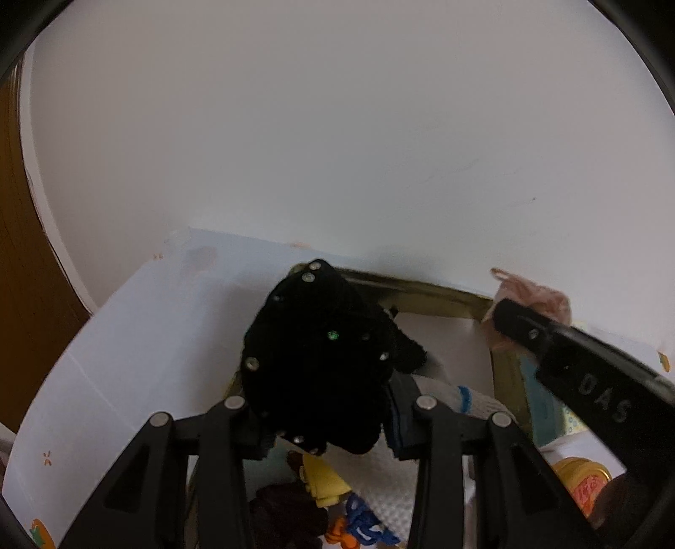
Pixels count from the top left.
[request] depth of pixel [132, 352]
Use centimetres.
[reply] 18.8 centimetres or so.
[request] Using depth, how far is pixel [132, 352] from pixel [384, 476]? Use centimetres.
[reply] ~23.5 centimetres
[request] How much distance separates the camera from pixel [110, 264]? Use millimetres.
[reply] 564 millimetres from the camera.
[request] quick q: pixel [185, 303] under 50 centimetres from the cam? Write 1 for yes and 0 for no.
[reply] 1
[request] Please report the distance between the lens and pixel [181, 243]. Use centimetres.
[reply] About 32.2 centimetres from the camera.
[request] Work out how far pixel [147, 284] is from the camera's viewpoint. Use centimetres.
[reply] Looks like 25.6 centimetres.
